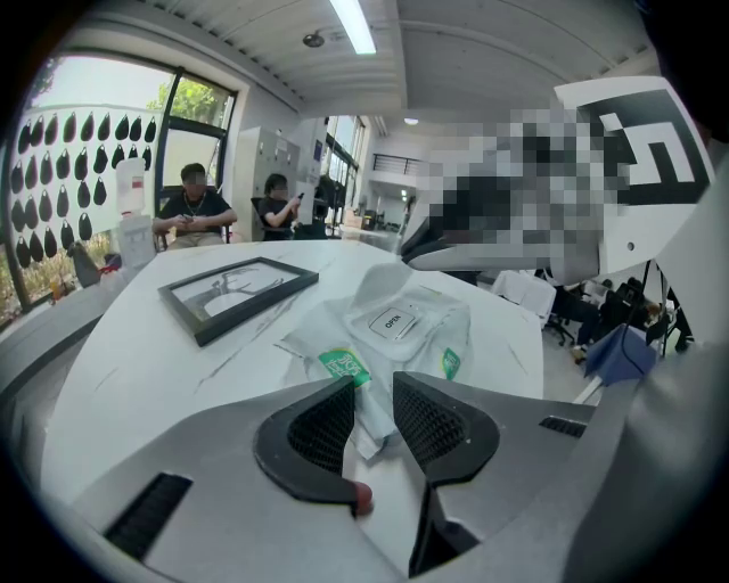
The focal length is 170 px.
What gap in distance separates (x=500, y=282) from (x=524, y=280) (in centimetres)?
26.0

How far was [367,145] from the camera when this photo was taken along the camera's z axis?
4.826 metres

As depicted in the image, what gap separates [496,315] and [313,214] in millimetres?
4098

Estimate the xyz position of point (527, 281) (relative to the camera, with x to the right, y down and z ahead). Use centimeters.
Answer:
(159.0, -9.1, 136.0)

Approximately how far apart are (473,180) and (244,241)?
8.593 ft

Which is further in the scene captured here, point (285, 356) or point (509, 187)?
point (285, 356)

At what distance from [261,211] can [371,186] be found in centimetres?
503.9

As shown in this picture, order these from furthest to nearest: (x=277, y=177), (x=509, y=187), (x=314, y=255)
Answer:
(x=277, y=177)
(x=314, y=255)
(x=509, y=187)

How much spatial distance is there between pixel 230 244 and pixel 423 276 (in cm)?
56.5

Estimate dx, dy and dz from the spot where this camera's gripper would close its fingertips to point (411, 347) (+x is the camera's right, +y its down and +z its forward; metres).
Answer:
(0.023, -0.011, 0.012)

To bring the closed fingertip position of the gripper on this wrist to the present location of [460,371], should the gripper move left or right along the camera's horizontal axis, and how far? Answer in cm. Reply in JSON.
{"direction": "right", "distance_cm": 8.1}

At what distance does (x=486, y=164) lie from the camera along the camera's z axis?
0.083 meters

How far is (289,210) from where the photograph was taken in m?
1.645

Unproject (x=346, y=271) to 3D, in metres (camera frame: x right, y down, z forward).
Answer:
(-0.048, -0.041, 0.360)

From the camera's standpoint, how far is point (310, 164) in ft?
10.272

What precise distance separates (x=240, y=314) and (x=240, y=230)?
250.3cm

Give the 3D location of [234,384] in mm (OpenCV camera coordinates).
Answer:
(-100, 69, 98)

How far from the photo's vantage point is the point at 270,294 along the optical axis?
19.9 cm

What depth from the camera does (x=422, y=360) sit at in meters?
0.117

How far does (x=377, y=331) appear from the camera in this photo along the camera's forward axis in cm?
13.6

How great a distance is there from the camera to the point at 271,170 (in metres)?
1.827

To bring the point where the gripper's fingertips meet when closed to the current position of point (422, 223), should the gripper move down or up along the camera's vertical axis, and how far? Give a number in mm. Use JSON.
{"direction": "up", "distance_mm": 105}

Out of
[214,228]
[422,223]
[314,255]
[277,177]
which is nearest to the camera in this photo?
[422,223]

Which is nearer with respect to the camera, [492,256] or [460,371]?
[492,256]

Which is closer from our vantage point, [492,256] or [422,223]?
[492,256]

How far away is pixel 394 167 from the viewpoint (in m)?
5.077

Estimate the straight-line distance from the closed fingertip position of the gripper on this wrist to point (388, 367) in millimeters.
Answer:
11
